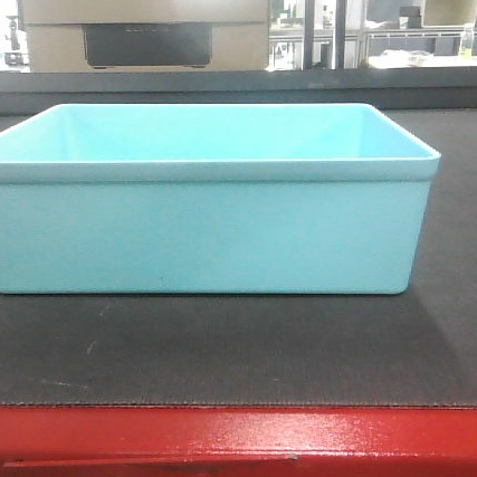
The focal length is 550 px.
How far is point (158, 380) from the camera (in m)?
0.308
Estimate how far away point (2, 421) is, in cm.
28.1
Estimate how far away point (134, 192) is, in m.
0.362
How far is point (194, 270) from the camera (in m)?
0.388
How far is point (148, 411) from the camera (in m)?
0.287
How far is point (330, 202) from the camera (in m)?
0.361
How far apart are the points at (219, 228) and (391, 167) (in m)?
0.118
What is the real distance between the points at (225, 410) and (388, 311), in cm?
14.7
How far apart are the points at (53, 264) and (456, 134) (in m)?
0.719
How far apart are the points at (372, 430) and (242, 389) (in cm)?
7.1
